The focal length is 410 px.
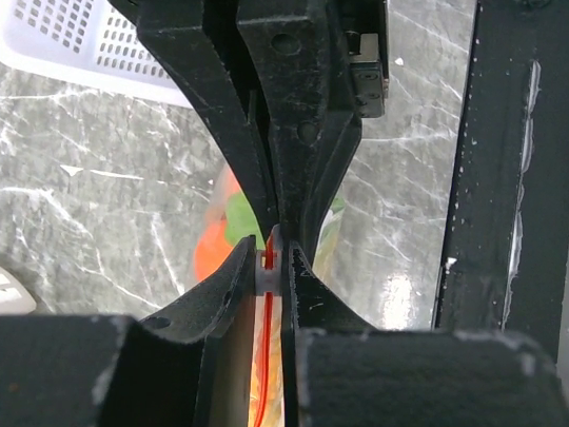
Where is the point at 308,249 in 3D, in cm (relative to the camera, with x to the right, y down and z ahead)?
(1.0, 1.4, 16.9)

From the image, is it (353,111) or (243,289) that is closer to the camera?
(243,289)

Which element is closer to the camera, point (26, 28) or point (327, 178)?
point (327, 178)

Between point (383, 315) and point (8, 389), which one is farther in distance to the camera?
point (383, 315)

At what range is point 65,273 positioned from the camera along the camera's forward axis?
0.457 metres

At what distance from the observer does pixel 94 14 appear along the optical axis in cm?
46.8

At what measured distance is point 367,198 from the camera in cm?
43.6

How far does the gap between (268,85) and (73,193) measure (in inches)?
16.43

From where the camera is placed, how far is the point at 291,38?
0.099 metres

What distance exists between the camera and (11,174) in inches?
18.47

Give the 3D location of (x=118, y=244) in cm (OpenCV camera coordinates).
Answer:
(-18.2, 3.3, 45.5)

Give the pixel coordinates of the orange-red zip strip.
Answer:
[266,368]

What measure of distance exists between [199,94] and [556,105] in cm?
43.8

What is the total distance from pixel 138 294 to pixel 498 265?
1.248 feet

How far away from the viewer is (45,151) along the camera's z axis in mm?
467

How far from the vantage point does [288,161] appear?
13.7 centimetres

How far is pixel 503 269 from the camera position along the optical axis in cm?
41.8

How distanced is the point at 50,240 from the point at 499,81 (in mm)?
521
